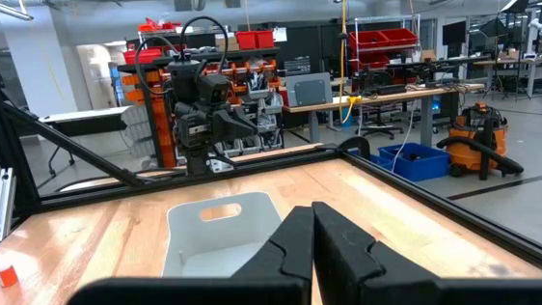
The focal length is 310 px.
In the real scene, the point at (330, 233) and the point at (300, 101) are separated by 232 centimeters, point to point.
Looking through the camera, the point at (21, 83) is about 481 centimeters away.
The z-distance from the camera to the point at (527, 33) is 453 centimeters.
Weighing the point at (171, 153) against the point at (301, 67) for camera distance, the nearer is the point at (171, 153).
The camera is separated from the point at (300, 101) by 235 centimeters.
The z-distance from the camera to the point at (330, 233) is 8 centimeters.
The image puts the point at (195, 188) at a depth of 72 centimeters.
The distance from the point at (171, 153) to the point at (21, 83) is 384 centimeters.
